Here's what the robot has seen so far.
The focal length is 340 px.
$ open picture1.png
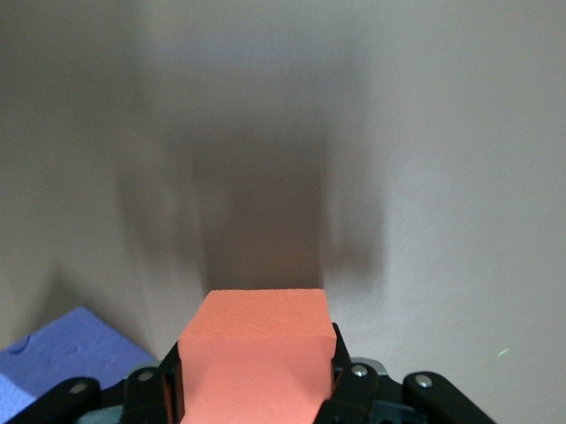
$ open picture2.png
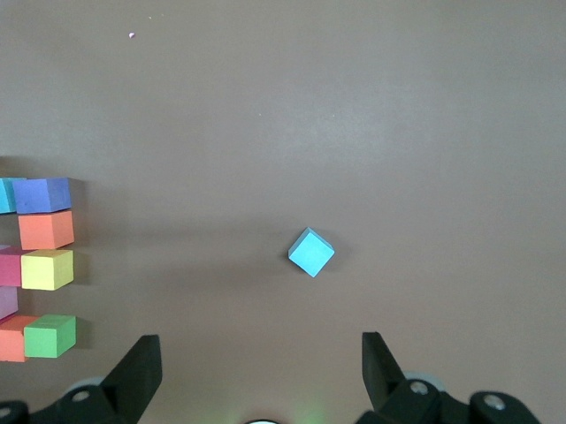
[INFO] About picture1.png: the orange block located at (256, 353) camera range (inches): 4.9
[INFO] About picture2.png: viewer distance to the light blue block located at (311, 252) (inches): 24.0
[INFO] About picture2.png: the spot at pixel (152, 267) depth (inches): 26.6
